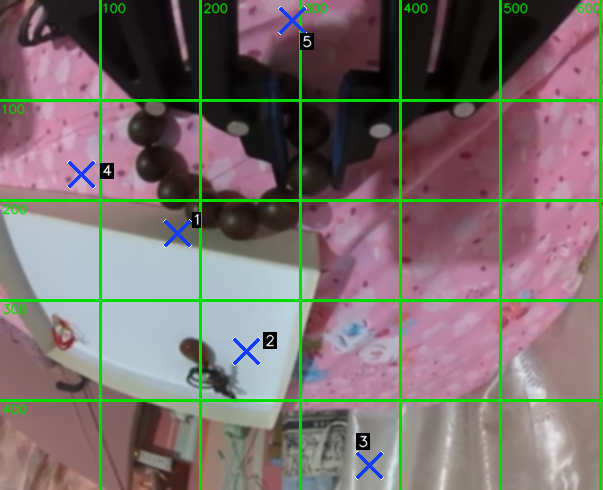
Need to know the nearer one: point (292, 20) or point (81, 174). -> Point (292, 20)
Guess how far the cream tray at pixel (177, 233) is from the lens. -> 5.0 inches
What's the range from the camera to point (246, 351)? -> 8.6 inches
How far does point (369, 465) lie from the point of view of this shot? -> 16.4 inches
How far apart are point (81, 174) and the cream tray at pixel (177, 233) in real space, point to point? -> 3.7 inches
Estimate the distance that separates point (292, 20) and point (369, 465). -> 25.9 inches
